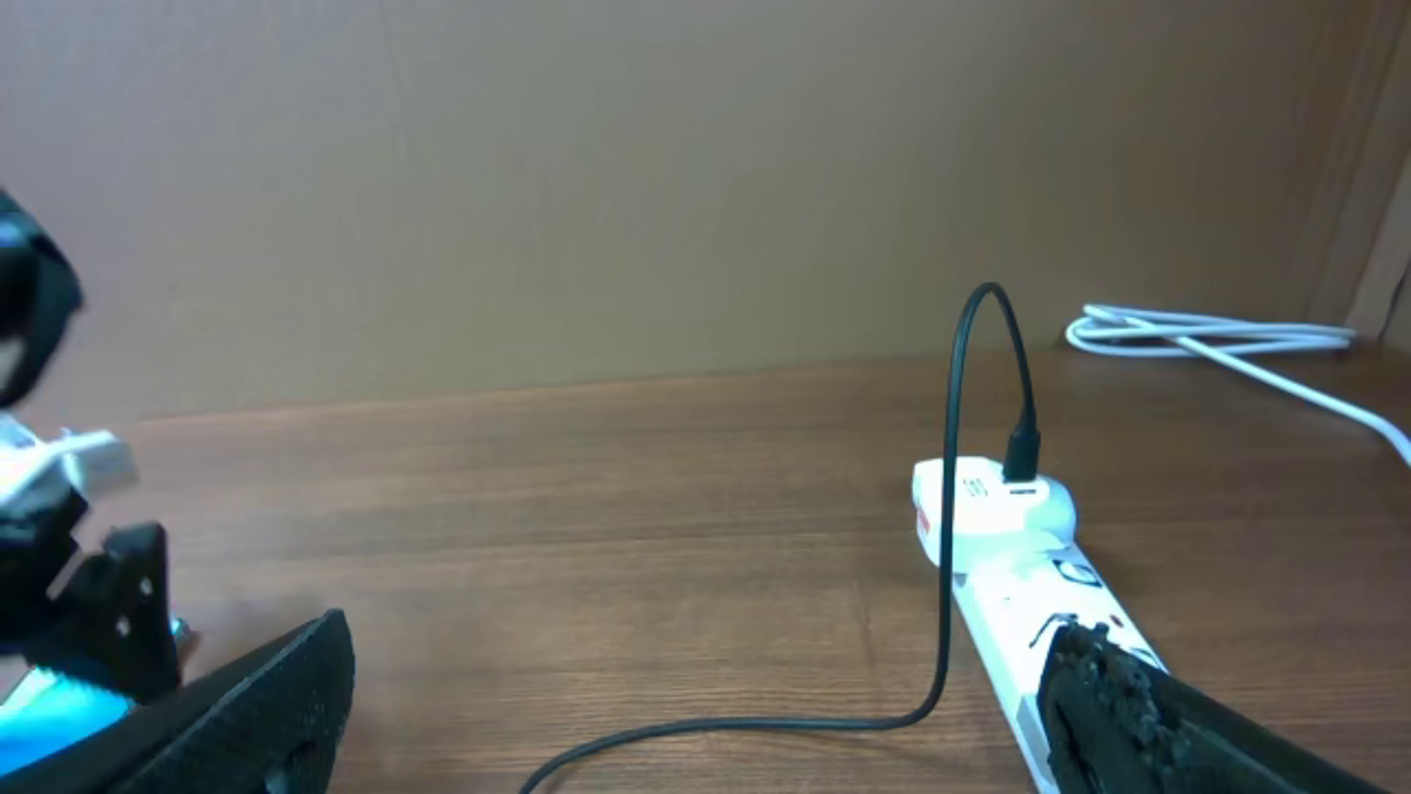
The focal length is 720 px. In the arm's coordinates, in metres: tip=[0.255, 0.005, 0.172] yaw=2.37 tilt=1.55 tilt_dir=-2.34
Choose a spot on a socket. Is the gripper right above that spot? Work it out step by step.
Socket: at (1004, 554)
Going straight down, the gripper lands: below the picture
Offset right in the picture ≈ 0.130 m
Offset up in the picture ≈ 0.196 m
Picture right, in the arm's axes = (cos(yaw), sin(yaw)) = (cos(2.37), sin(2.37)) = (-0.717, 0.697)
Picture up, in the arm's axes = (-sin(yaw), cos(yaw)) = (-0.697, -0.717)
Move = offset right · picture right + offset up · picture up = 0.130 · (-0.717, 0.697) + 0.196 · (-0.697, -0.717) = (-0.230, -0.050) m
New position = tip + move = (0.255, 0.005) + (-0.230, -0.050) = (0.025, -0.045) m
Length of the move = √((-0.230)² + (-0.050)²) = 0.235 m
Lined up (within 0.02 m)? 0.235 ≥ 0.02, so no
